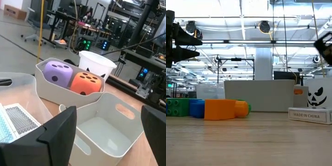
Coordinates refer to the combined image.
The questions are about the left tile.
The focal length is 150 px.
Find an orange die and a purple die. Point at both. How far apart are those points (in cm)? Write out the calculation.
Orange die: pixel (85, 83), depth ≈ 41.6 cm
Purple die: pixel (58, 73), depth ≈ 41.3 cm
Offset in the image plane ≈ 8.0 cm
Depth offset = 41.6 - 41.3 = 0.3 cm
Total distance = √(offset in the image plane² + depth offset²) = √(8.0² + 0.3²) = 8.0 cm
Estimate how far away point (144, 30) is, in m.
1.072
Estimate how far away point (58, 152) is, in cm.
6.9
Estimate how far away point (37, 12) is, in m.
3.664
